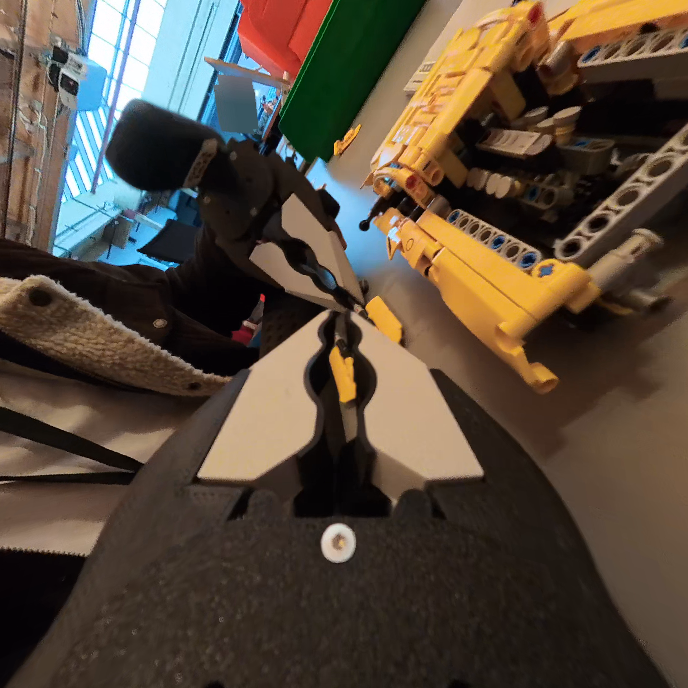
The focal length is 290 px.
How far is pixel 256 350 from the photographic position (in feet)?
1.439

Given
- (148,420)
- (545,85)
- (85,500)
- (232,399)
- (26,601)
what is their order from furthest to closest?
(148,420), (85,500), (26,601), (545,85), (232,399)

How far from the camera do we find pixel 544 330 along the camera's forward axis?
0.121 metres

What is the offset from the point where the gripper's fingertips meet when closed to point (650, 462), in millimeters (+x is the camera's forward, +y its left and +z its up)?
(-68, -90, -50)

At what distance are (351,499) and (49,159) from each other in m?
5.999

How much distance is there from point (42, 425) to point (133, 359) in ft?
0.269

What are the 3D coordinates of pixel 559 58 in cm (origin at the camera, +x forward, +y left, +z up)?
(10.9, -8.2, 10.8)

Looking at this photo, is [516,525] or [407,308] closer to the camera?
[516,525]

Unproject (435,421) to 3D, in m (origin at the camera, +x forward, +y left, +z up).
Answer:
(0.077, -0.024, -0.021)

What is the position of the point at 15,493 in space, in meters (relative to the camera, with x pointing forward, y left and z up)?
(0.214, 0.244, -0.111)

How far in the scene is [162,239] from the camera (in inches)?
46.14

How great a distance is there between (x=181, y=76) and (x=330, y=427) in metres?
7.111

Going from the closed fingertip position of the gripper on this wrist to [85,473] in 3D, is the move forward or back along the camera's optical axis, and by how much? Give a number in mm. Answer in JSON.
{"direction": "forward", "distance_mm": 86}

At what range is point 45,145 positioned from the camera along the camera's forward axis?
3.682 metres

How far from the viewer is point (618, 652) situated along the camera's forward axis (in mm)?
41

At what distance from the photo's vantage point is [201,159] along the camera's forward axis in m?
0.203

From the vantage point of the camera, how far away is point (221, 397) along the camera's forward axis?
0.085m

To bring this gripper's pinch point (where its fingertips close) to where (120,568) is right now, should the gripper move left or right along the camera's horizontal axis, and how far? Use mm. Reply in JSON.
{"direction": "left", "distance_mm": 38}

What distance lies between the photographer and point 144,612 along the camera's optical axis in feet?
0.138

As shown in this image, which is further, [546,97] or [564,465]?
[546,97]

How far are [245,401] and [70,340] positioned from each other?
288mm

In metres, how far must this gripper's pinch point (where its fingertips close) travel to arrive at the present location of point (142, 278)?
0.383

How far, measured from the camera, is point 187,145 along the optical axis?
17.6 cm

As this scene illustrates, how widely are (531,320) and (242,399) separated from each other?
0.085 metres

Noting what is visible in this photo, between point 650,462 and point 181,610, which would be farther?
point 650,462

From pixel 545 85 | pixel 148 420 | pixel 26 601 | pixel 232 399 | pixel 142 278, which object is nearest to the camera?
pixel 232 399

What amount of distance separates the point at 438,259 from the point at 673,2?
0.290 ft
